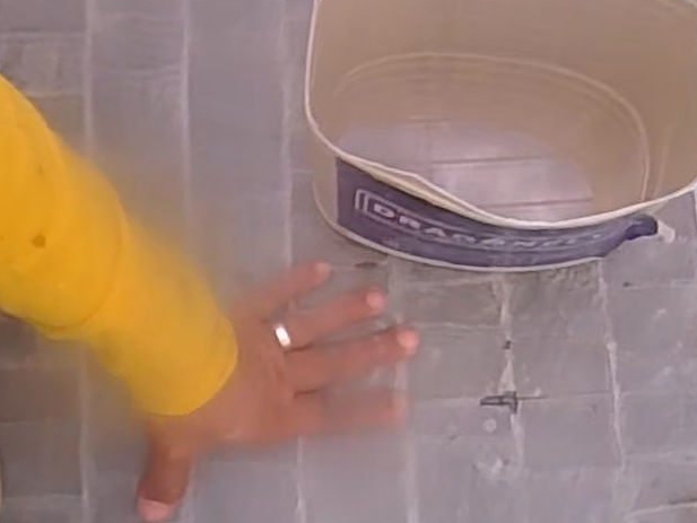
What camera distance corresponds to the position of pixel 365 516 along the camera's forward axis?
495 mm

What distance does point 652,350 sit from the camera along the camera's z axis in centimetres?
51.7

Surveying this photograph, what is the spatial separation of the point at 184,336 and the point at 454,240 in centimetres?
13.4

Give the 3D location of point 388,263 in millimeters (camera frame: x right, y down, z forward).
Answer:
(24, 1, 520)

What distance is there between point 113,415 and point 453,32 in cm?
28.2

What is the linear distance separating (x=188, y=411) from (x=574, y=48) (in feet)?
0.891

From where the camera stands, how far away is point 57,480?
19.76 inches

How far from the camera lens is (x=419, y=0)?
434mm

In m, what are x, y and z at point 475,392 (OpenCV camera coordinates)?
(0.074, 0.076, 0.509)

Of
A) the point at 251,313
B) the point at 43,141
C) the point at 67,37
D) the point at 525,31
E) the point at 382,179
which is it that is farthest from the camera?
the point at 67,37

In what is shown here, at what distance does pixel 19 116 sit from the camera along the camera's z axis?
316 millimetres

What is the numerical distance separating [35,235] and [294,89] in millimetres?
252

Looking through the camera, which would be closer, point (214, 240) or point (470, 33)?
point (470, 33)

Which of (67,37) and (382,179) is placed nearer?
(382,179)

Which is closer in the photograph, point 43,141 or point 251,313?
point 43,141

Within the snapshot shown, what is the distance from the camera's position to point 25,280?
0.336 metres

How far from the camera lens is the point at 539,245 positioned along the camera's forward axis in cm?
41.6

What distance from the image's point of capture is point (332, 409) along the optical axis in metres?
0.498

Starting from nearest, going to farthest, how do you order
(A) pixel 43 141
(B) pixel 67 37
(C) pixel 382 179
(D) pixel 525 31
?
1. (A) pixel 43 141
2. (C) pixel 382 179
3. (D) pixel 525 31
4. (B) pixel 67 37

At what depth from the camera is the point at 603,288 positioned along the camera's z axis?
0.523 meters

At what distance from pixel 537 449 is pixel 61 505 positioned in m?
0.273

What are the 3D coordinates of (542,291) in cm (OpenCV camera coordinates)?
(11.6, 1.8, 52.1)

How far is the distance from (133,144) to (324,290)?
15.1cm
